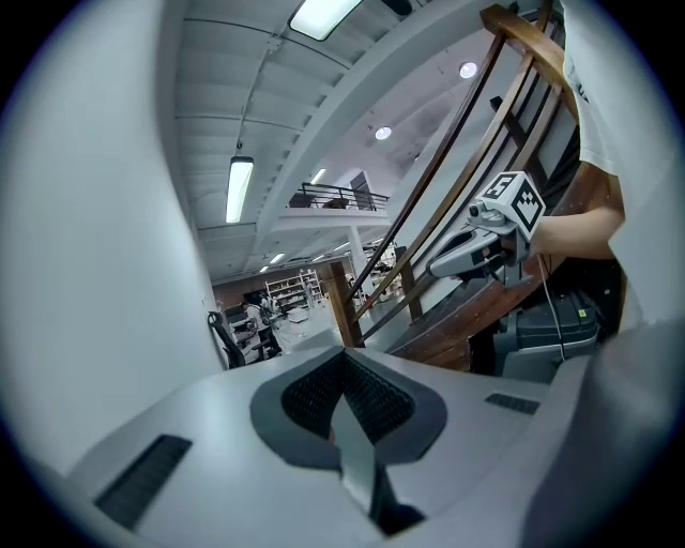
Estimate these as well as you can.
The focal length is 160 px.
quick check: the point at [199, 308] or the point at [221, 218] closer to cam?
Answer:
the point at [199, 308]
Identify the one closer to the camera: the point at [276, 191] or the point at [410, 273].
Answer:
the point at [276, 191]
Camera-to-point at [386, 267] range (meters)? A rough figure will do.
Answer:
roughly 5.4 m
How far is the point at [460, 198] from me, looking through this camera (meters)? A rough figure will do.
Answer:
roughly 1.6 m
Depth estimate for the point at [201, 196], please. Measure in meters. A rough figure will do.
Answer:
roughly 1.6 m
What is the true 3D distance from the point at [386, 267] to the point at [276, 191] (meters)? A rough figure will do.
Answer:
roughly 4.3 m
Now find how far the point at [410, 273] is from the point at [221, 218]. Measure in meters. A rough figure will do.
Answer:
roughly 3.3 m
